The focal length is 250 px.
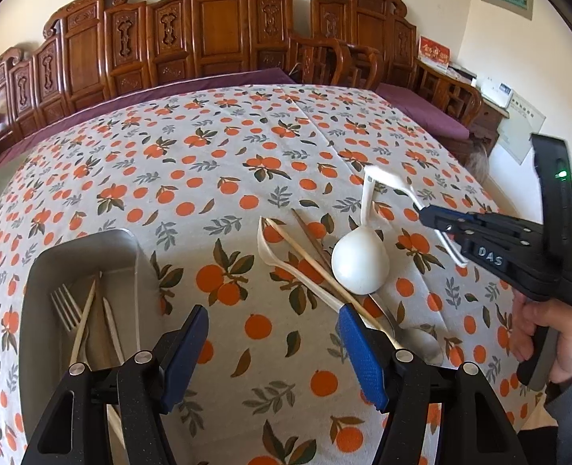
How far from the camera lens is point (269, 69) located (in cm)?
99.7

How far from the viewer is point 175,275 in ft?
0.65

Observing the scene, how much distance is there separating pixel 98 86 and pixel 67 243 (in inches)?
47.91

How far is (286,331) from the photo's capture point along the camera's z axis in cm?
17.9

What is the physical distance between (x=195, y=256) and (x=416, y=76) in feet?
5.35

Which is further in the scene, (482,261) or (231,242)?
(231,242)

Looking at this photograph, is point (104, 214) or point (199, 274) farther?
point (104, 214)

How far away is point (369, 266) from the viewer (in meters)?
0.20

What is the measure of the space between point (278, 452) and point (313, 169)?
0.31 metres

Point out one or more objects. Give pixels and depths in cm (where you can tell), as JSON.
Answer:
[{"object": "metal spoon", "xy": [414, 333], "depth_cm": 18.3}, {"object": "metal tray", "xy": [35, 277]}]

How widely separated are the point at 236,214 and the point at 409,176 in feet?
0.87

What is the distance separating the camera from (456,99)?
92.6 cm

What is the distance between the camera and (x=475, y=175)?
1297 millimetres

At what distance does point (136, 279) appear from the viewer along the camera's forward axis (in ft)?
0.44

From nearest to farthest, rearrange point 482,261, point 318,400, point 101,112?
point 482,261 < point 318,400 < point 101,112

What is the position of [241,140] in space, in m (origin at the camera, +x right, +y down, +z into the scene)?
(-0.065, -0.139, 0.348)

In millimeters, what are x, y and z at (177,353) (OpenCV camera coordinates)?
(-39, 44, 75)

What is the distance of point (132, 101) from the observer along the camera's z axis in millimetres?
770
